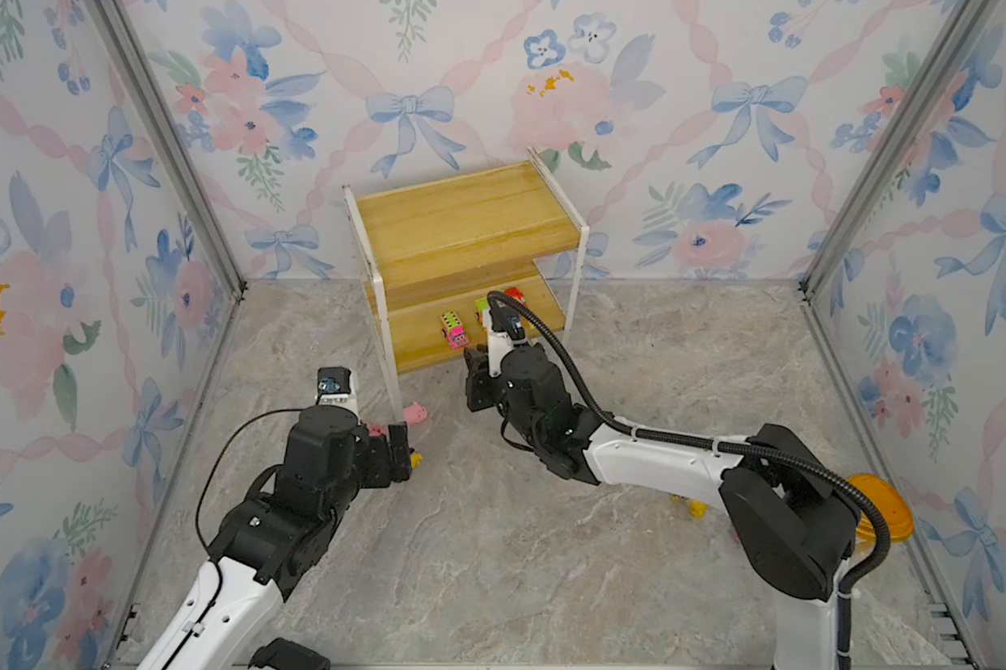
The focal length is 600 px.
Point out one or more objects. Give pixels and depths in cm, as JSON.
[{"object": "left thin black cable", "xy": [220, 575], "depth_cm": 49.7}]
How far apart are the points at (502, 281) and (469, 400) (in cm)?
28.0
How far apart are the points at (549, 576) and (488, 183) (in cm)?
58.5
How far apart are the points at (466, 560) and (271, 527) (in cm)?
41.4
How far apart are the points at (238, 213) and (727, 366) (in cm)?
95.4
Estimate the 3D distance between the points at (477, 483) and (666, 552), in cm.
30.1
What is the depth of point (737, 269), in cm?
125.2
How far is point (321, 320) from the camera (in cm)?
117.9
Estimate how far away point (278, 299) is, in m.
1.220
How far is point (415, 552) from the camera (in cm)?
88.9
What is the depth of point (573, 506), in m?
0.937
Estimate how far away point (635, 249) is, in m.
1.212
